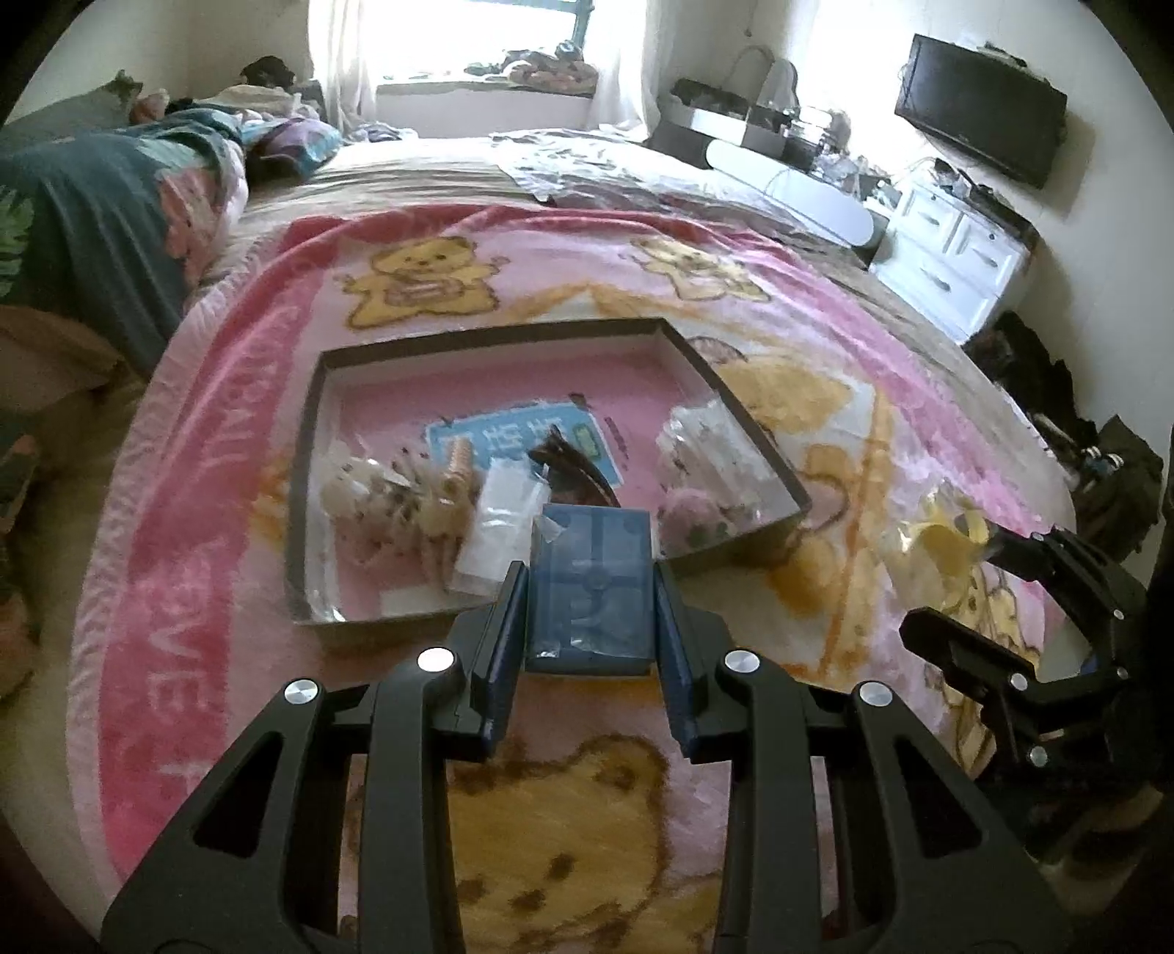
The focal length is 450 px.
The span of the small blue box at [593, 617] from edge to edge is 2.9 centimetres.
